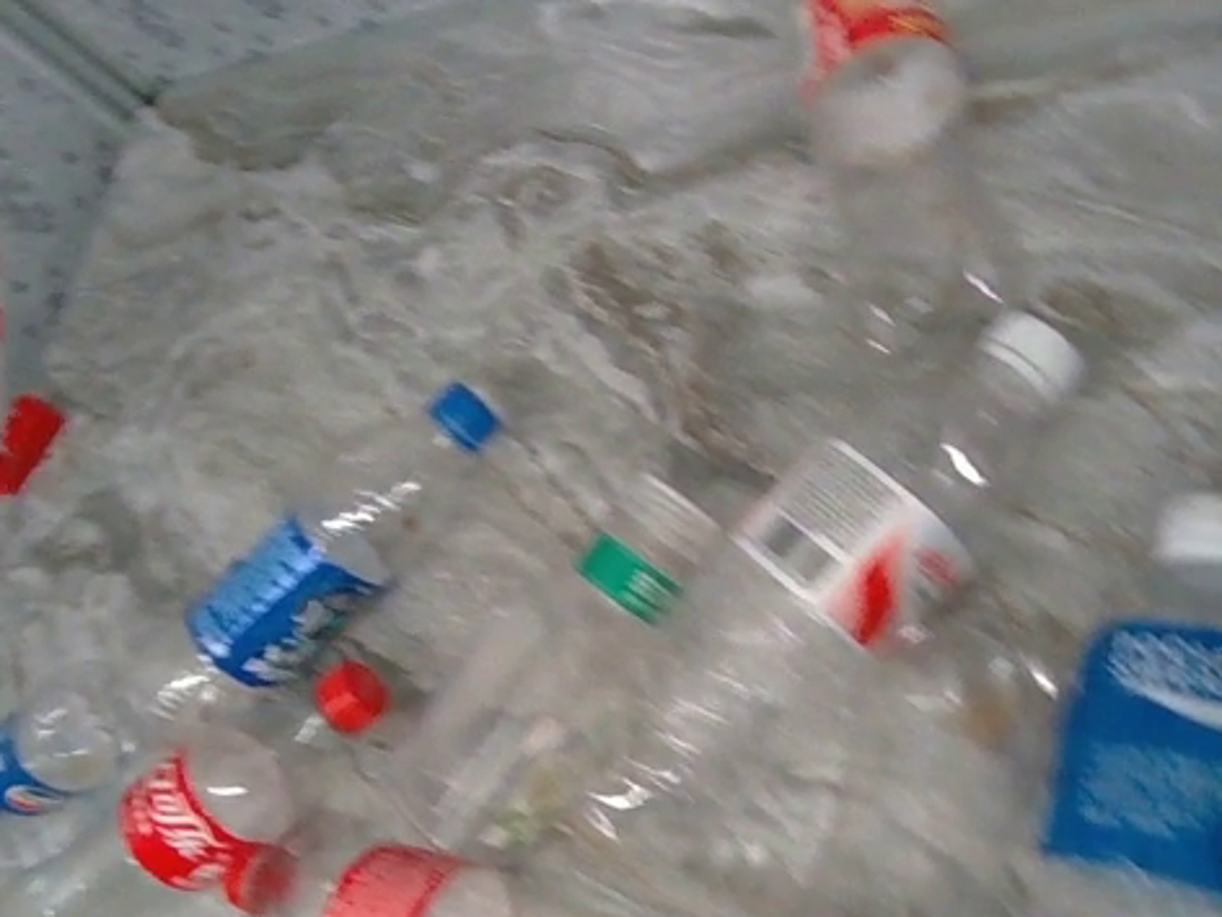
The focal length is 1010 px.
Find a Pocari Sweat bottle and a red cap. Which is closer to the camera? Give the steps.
Pocari Sweat bottle: pixel (1187, 752), depth: about 26.0 cm
Red cap: pixel (353, 695), depth: about 43.9 cm
Depths: 26.0 < 43.9
Closer to the camera: Pocari Sweat bottle
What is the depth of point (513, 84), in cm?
57.0
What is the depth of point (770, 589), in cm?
33.2
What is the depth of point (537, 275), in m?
0.516
